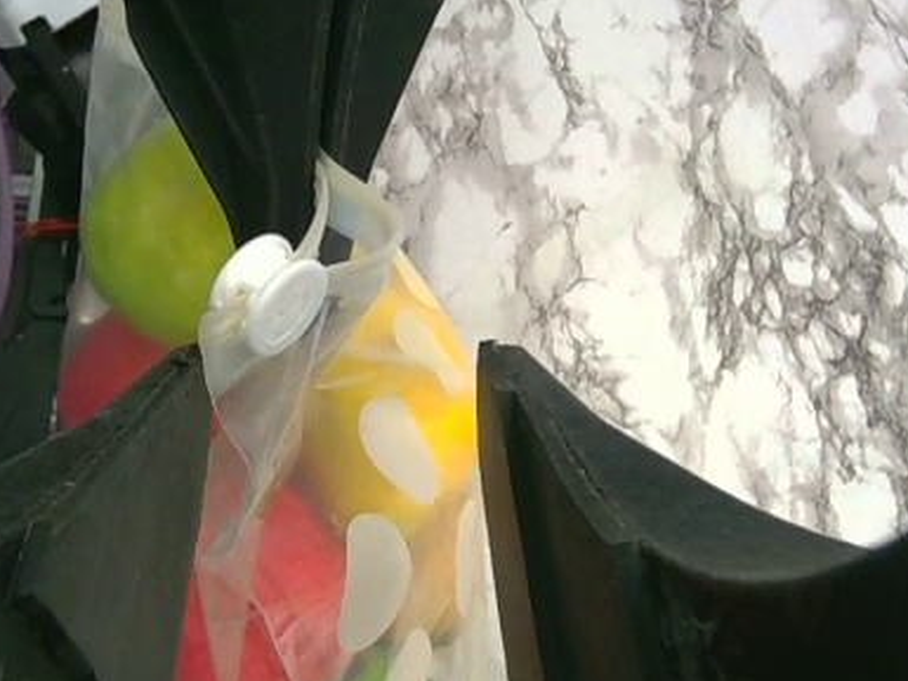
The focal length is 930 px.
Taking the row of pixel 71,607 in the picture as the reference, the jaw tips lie above it.
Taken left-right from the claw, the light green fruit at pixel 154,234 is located 2.2 in left.
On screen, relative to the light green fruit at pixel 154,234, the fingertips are lower.
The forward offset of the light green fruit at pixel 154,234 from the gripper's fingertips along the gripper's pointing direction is 3.3 in.
